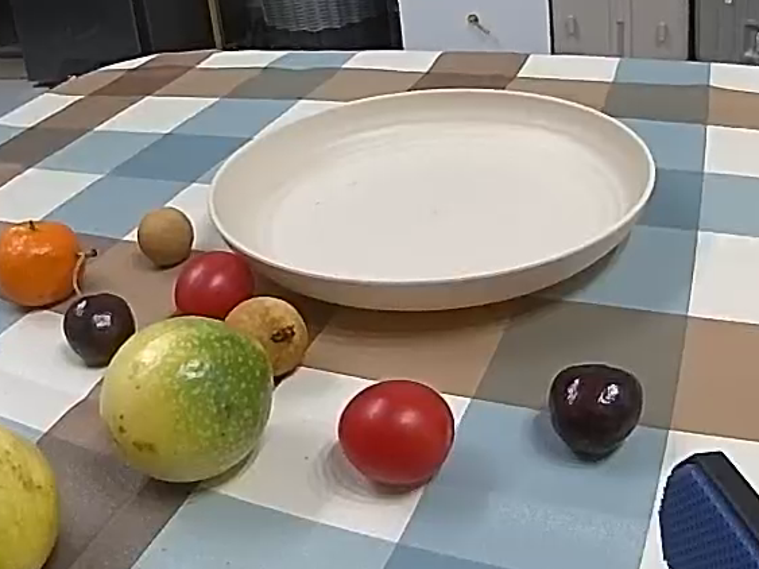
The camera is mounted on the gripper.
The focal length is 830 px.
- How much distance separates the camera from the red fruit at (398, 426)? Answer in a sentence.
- The depth of the red fruit at (398, 426) is 23.8 cm.
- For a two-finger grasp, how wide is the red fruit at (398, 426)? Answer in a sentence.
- The physical width of the red fruit at (398, 426) comes out to 3.3 cm.
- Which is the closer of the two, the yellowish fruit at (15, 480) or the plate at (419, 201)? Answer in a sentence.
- Checking the yellowish fruit at (15, 480) against the plate at (419, 201), the one with less depth is the yellowish fruit.
